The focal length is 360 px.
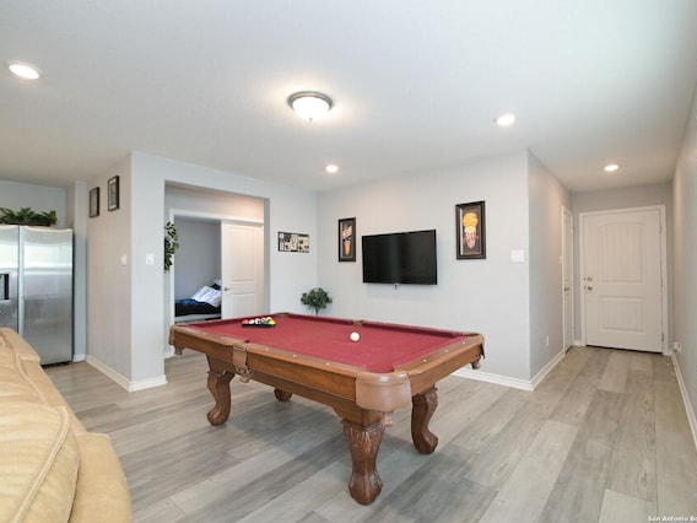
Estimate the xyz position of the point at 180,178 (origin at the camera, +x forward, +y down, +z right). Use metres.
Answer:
(3.99, -0.90, -1.82)

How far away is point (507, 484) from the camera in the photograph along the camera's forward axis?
193 cm

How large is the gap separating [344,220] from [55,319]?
3855 mm

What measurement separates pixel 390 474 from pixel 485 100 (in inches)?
98.2

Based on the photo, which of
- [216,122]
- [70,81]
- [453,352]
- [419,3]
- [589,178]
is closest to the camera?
[419,3]

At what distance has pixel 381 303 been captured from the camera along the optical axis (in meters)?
4.66

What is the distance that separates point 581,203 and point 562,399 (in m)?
3.45

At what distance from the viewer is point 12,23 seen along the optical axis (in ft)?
5.86

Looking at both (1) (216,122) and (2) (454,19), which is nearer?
(2) (454,19)

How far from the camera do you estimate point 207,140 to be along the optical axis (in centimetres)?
333

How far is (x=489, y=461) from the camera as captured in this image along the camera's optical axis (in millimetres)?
2159

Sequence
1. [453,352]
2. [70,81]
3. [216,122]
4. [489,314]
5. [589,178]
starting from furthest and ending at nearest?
[589,178] > [489,314] > [216,122] > [70,81] > [453,352]

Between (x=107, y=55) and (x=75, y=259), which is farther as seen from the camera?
(x=75, y=259)

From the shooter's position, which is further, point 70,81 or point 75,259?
point 75,259

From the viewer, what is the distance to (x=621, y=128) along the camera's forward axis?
2942mm

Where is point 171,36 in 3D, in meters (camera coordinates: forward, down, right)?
(1.85, -1.14, -0.89)

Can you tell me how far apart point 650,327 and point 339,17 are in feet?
18.3

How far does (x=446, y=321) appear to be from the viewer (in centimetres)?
403

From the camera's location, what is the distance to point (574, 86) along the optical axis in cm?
228

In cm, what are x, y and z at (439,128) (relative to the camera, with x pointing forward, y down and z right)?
(299, -112, 77)

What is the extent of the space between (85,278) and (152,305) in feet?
6.36

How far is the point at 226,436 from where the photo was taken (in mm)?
2577

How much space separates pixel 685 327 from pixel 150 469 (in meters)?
4.41
